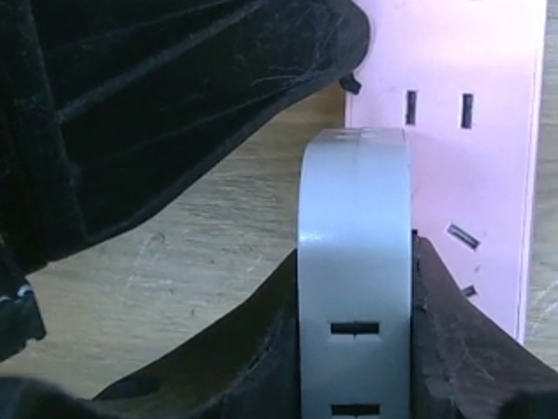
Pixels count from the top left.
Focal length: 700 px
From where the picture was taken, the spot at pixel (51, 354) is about 20.4 centimetres away.
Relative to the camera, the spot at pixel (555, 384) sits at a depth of 7.5 centimetres.
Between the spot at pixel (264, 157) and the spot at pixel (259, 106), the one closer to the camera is the spot at pixel (259, 106).
